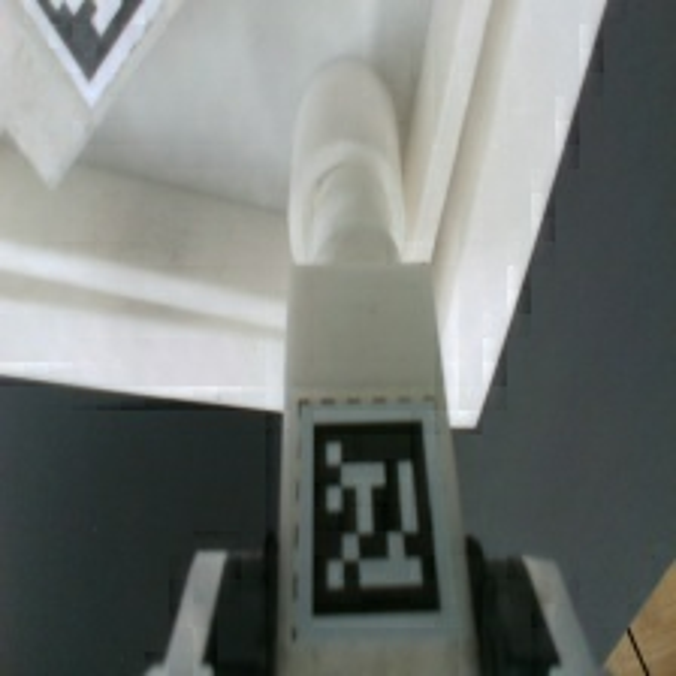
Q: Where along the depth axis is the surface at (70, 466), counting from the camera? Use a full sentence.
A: The camera sees the surface at (70, 466) at a depth of 22.8 cm.
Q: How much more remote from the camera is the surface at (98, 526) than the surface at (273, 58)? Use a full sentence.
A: The depth of the surface at (98, 526) minus the depth of the surface at (273, 58) comes out to 10.2 cm.
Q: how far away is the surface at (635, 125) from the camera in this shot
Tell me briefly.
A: The depth at the surface at (635, 125) is 15.9 cm.
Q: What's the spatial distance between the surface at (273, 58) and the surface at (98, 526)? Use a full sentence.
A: The 3D distance between the surface at (273, 58) and the surface at (98, 526) comes to 18.0 cm.
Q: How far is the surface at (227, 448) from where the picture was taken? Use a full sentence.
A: The range from the camera to the surface at (227, 448) is 22.4 cm.
